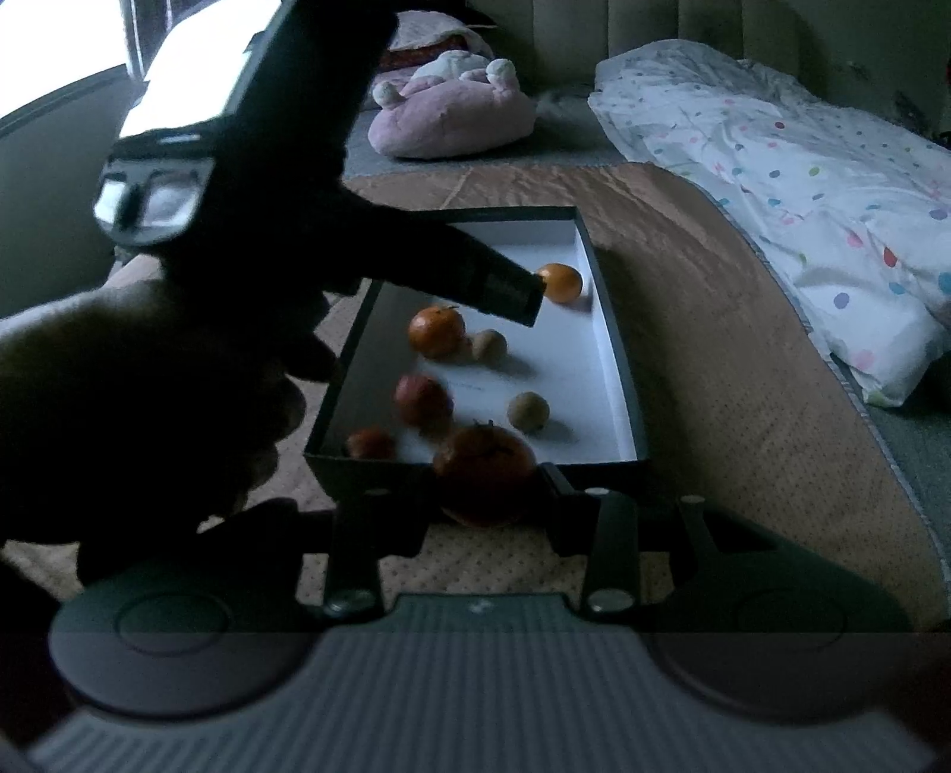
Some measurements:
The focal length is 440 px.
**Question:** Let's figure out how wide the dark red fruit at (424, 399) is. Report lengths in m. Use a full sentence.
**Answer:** The dark red fruit at (424, 399) is approximately 0.036 m in width.

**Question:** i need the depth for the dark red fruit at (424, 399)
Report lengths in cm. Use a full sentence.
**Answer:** The estimated depth of the dark red fruit at (424, 399) from the camera is 26.2 cm.

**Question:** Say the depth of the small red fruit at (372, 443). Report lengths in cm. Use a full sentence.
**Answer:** From the lens, the small red fruit at (372, 443) is about 23.1 cm away.

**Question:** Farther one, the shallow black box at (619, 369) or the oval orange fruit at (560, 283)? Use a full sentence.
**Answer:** Checking the shallow black box at (619, 369) against the oval orange fruit at (560, 283), the farther from the camera turns out to be the oval orange fruit.

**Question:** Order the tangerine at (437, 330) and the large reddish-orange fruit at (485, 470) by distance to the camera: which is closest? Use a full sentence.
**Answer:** Weighing the tangerine at (437, 330) against the large reddish-orange fruit at (485, 470) for camera distance, the nearer is the large reddish-orange fruit.

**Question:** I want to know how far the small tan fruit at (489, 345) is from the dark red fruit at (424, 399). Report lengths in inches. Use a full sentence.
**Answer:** The 3D distance between the small tan fruit at (489, 345) and the dark red fruit at (424, 399) comes to 2.7 in.

